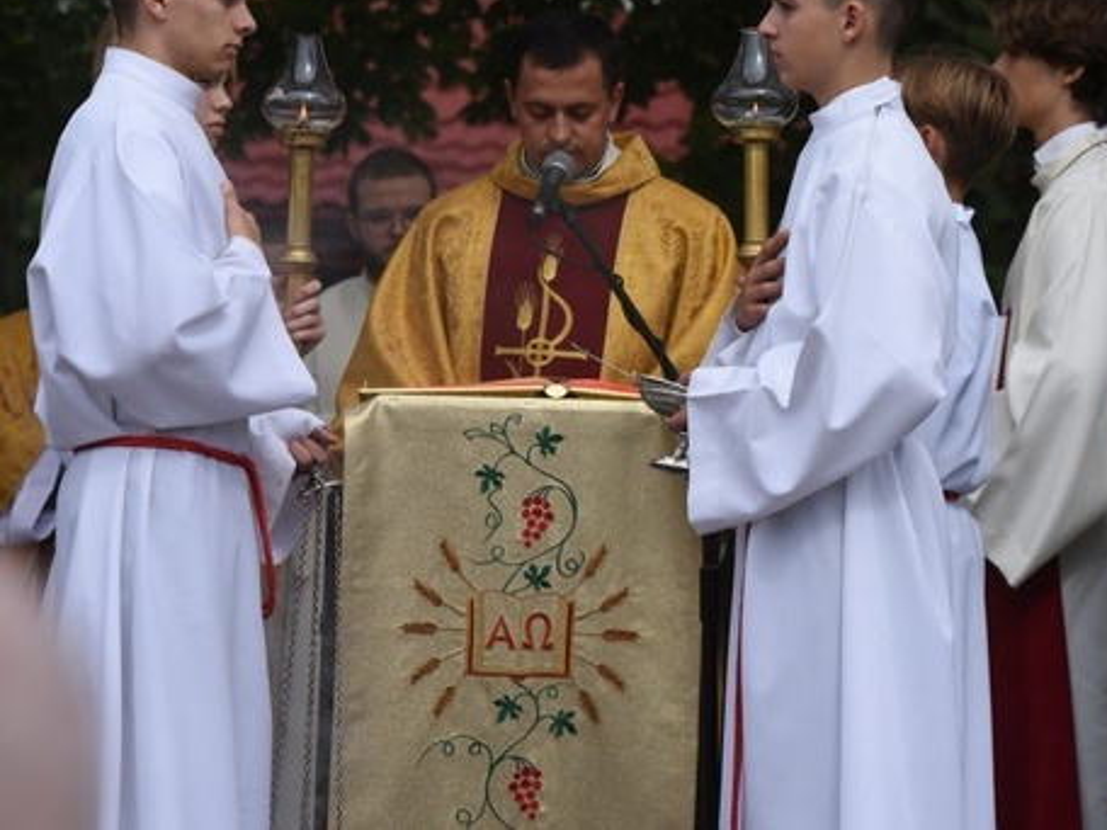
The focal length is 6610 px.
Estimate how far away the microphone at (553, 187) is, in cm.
1235.9
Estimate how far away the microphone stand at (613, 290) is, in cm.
1223.4
